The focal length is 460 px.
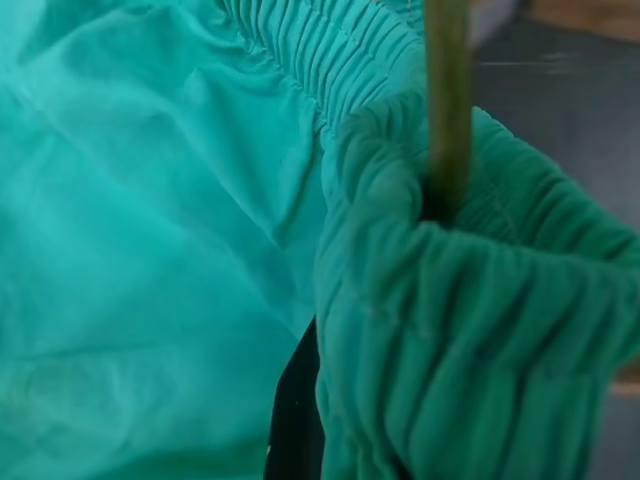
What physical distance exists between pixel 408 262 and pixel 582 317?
0.024 meters

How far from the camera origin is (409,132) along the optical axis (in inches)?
2.72

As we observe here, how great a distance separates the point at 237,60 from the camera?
117 millimetres

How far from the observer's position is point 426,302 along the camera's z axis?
0.187 feet

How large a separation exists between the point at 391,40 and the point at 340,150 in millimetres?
39

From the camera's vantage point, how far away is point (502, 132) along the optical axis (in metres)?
0.071

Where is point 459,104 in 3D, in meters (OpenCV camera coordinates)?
(0.020, -0.019, 0.064)

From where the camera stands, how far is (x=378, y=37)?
0.094 metres

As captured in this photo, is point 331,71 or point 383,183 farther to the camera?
point 331,71

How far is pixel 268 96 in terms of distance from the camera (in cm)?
11.4

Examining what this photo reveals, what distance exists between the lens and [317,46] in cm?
10.5

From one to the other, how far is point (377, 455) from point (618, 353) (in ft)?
0.112

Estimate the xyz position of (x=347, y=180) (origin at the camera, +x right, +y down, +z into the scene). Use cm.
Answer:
(0.4, -0.8, 6.5)

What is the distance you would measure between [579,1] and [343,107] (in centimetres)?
98.8

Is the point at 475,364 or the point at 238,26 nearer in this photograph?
the point at 475,364

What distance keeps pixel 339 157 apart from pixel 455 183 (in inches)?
0.70

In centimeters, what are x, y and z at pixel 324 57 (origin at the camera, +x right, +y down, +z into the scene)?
(0.1, -4.2, 10.4)

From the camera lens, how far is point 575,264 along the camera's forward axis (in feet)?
0.196

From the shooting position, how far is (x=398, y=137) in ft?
0.224

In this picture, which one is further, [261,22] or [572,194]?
[261,22]
